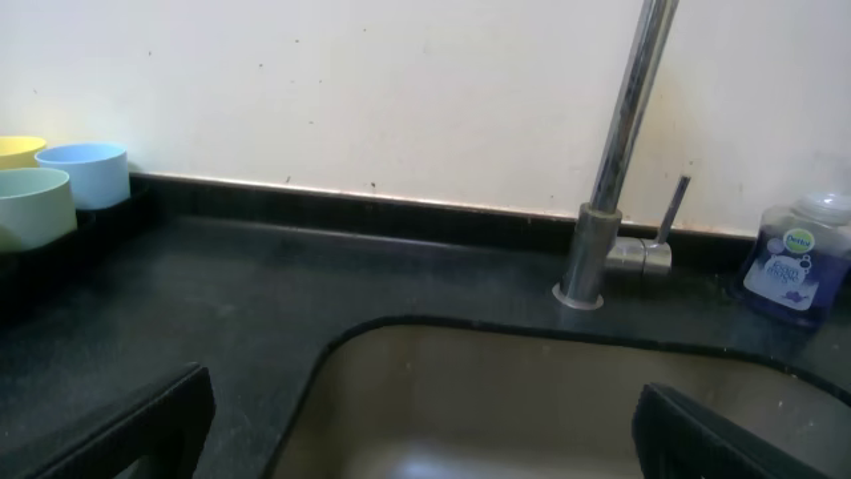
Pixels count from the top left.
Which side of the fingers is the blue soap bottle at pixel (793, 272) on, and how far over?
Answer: 313 mm to the right
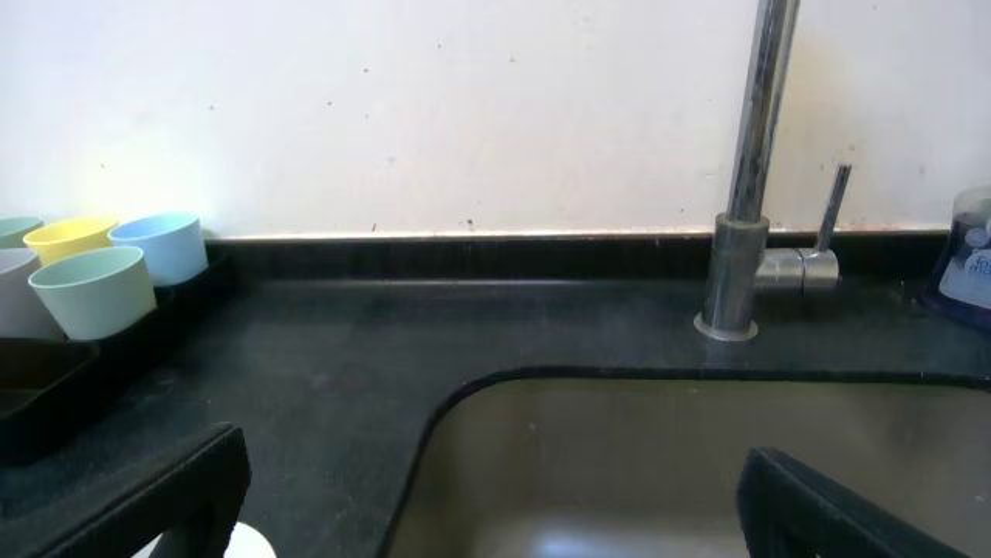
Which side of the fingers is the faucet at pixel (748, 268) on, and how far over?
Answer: 162 mm to the right
